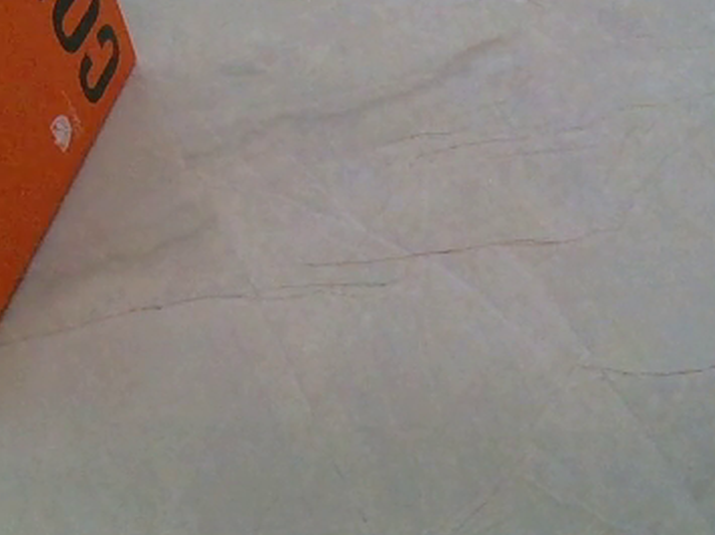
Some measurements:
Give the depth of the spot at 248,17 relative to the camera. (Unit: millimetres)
233

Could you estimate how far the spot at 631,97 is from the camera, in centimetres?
20.5

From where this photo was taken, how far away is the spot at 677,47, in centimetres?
21.4

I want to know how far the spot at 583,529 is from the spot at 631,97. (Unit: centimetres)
11.2

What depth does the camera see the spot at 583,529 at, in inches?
5.9

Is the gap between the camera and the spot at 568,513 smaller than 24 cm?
yes

